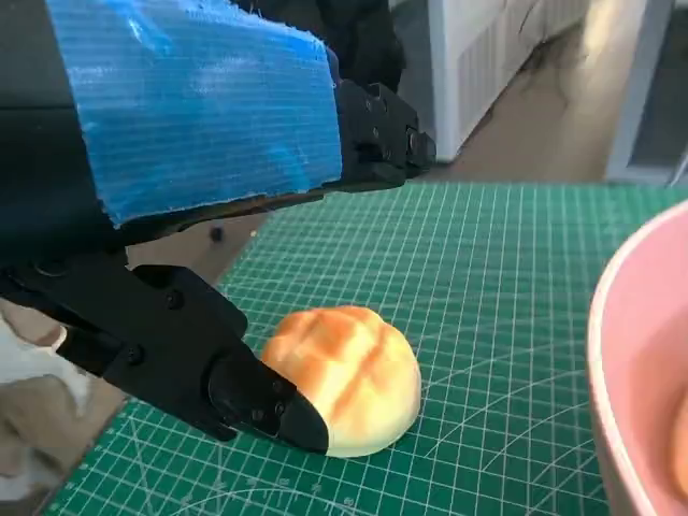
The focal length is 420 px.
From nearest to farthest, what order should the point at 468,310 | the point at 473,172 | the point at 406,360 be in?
the point at 406,360 < the point at 468,310 < the point at 473,172

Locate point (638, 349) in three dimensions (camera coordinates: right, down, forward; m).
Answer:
(0.099, 0.030, 0.140)

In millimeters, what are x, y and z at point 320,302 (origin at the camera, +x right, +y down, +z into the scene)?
(-15, 28, 283)

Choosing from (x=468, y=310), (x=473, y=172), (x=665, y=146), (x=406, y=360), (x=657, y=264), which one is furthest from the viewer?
(x=473, y=172)

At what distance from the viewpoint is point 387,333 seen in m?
0.204

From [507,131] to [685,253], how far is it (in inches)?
64.70

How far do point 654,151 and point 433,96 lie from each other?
66.0cm

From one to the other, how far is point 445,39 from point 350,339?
1.332 meters

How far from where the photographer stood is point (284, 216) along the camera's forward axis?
372 mm

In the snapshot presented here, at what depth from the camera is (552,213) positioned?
310mm

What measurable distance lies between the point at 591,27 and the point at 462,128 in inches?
58.17

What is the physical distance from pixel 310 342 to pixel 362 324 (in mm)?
27

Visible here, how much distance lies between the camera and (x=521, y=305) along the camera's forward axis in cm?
25.1

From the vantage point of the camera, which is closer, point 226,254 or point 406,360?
point 406,360

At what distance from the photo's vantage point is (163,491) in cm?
20.2

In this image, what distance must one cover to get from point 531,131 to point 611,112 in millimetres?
315

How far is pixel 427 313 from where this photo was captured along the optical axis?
25.9cm

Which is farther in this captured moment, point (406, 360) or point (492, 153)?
point (492, 153)

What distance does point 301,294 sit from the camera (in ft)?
0.959

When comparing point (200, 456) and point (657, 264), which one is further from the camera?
point (200, 456)

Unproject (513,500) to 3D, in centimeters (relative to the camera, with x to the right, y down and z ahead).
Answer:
(7.1, 10.0, 17.4)

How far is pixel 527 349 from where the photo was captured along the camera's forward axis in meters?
0.227

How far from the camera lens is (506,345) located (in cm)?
23.2
